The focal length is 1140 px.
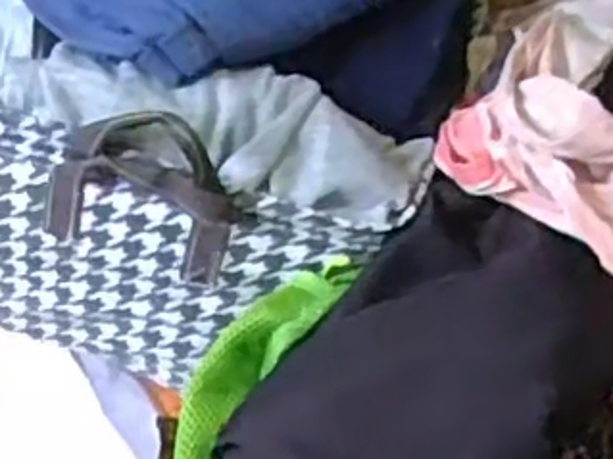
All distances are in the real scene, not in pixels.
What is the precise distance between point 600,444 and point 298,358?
0.15 metres

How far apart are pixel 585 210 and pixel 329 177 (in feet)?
0.44

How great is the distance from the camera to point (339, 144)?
610 mm

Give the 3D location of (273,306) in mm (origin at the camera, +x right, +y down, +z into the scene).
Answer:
(-18, 41, 613)

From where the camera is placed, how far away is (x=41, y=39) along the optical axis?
65.3 centimetres

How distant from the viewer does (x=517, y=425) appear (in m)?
0.51

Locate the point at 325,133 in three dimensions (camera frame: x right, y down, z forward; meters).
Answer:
(0.010, -0.051, 0.611)

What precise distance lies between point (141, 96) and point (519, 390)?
0.24m

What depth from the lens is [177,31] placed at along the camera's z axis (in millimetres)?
596

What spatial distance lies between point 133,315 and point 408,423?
0.21 meters

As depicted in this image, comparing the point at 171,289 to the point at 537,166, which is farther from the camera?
the point at 171,289

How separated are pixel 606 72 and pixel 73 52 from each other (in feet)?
0.94

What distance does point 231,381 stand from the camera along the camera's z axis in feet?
2.01

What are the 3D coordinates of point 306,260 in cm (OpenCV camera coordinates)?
(0.0, 1.7, 62.4)

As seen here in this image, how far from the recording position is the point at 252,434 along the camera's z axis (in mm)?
550

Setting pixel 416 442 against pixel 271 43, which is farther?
pixel 271 43

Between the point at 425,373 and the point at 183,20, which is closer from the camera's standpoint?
the point at 425,373

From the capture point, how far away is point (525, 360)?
20.24 inches

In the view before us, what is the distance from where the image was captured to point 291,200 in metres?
0.61

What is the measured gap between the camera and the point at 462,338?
53.4 cm

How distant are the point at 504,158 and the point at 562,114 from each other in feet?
0.11
